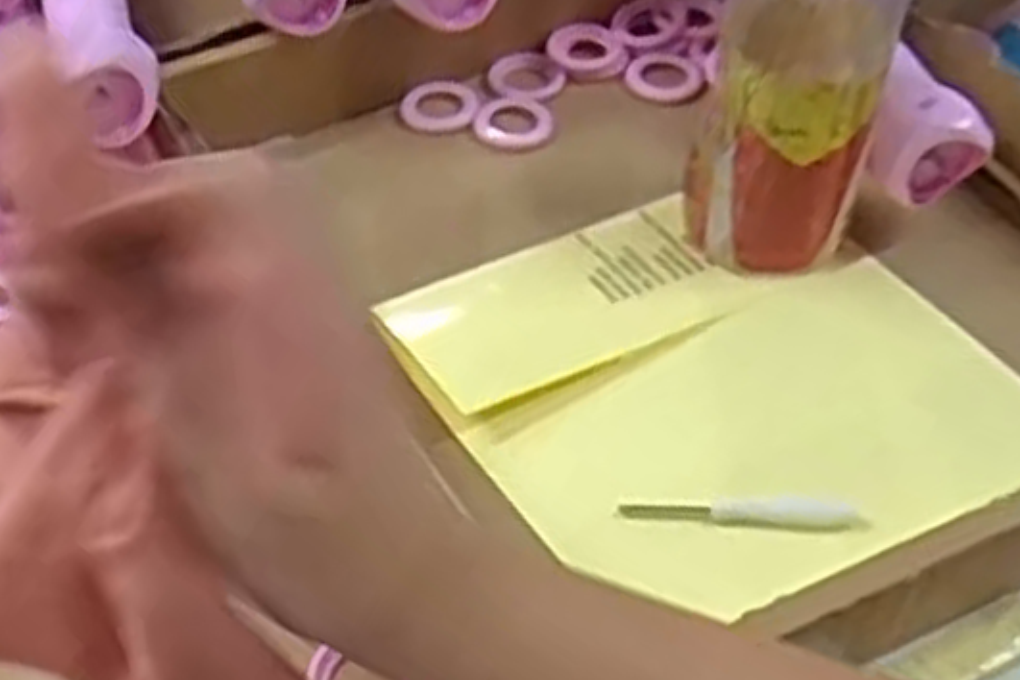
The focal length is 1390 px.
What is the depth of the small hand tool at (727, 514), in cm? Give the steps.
Edge pixels: (617, 504), (866, 520)
Real size across the view ~ 9.3 cm
Size in pixels = sqrt((866 - 617)**2 + (520 - 504)**2) = 250 px
Depth = focal length * real size / size in pixels = 1390 * 9.3 / 250 = 51.7 cm
